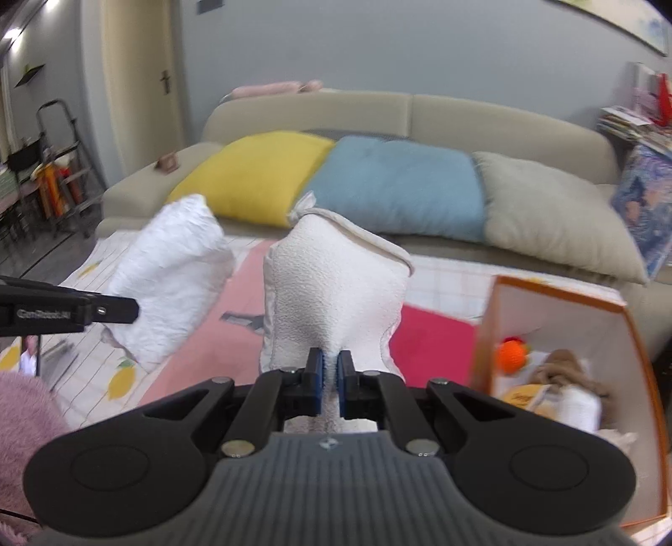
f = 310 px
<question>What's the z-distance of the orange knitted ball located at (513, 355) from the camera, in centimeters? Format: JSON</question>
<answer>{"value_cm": 35.0}</answer>
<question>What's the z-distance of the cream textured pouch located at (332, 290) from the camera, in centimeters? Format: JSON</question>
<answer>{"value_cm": 14.3}</answer>
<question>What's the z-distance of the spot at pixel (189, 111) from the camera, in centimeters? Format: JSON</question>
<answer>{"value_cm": 150.8}</answer>
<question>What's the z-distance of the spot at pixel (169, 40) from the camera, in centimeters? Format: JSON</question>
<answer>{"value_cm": 197.8}</answer>
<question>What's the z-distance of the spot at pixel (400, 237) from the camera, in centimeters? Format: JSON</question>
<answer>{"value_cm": 67.7}</answer>
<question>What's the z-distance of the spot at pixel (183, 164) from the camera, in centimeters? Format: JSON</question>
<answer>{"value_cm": 106.8}</answer>
